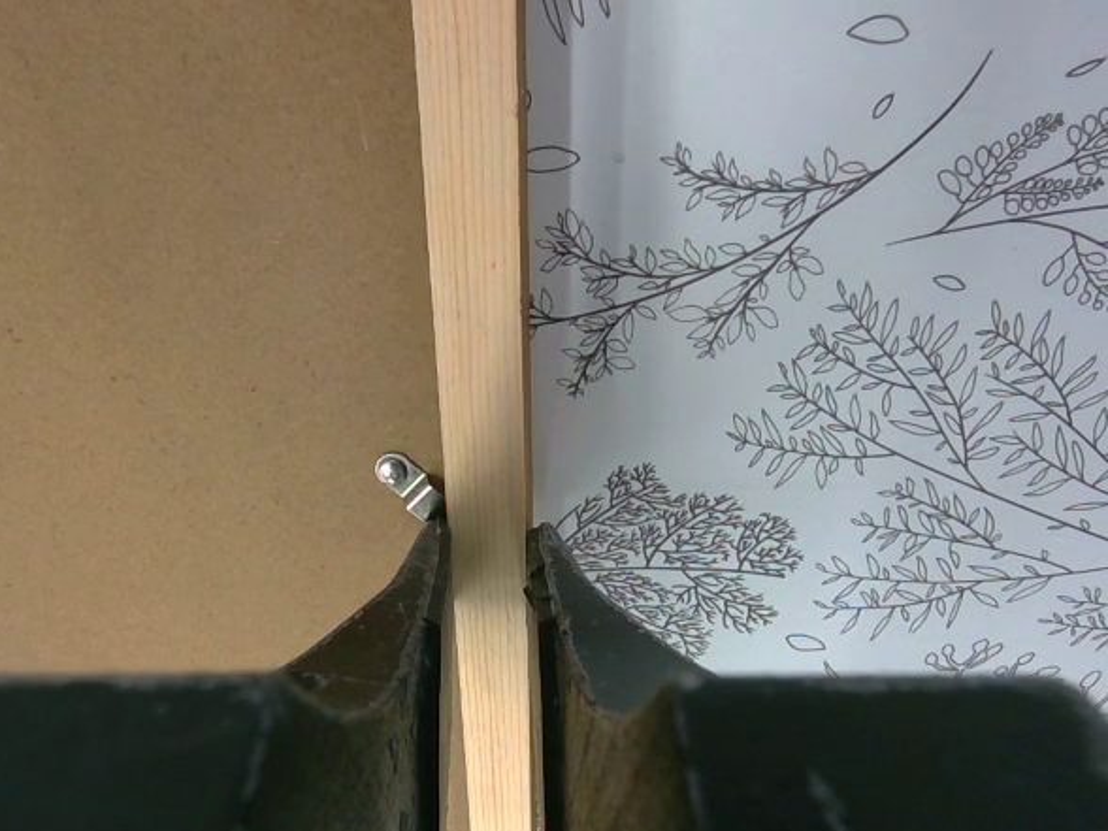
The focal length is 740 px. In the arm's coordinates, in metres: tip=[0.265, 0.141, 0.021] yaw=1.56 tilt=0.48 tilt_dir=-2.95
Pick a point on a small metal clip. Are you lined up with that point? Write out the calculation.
Small metal clip: at (398, 470)
Spot straight below the gripper: (491, 542)
Gap right in the image ≈ -0.020 m
Gap up in the image ≈ 0.013 m
Image right, in the arm's axes = (cos(yaw), sin(yaw)) = (cos(1.56), sin(1.56)) = (0.011, 1.000)
Image up, in the arm's axes = (-sin(yaw), cos(yaw)) = (-1.000, 0.011)
Move = gap right × image right + gap up × image up = -0.020 × (0.011, 1.000) + 0.013 × (-1.000, 0.011) = (-0.013, -0.020) m
Goal = tip + move = (0.265, 0.141) + (-0.013, -0.020) = (0.252, 0.121) m
Distance to move = √((-0.013)² + (-0.020)²) = 0.024 m
Lined up (within 0.02 m)? 0.024 ≥ 0.02, so no
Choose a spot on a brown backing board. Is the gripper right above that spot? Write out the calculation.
Brown backing board: at (168, 338)
Spot straight below the gripper: (491, 542)
Gap right in the image ≈ -0.063 m
Gap up in the image ≈ 0.039 m
Image right, in the arm's axes = (cos(yaw), sin(yaw)) = (cos(1.56), sin(1.56)) = (0.011, 1.000)
Image up, in the arm's axes = (-sin(yaw), cos(yaw)) = (-1.000, 0.011)
Move = gap right × image right + gap up × image up = -0.063 × (0.011, 1.000) + 0.039 × (-1.000, 0.011) = (-0.040, -0.063) m
Goal = tip + move = (0.265, 0.141) + (-0.040, -0.063) = (0.225, 0.078) m
Distance to move = √((-0.040)² + (-0.063)²) = 0.075 m
Lined up (within 0.02 m)? 0.075 ≥ 0.02, so no
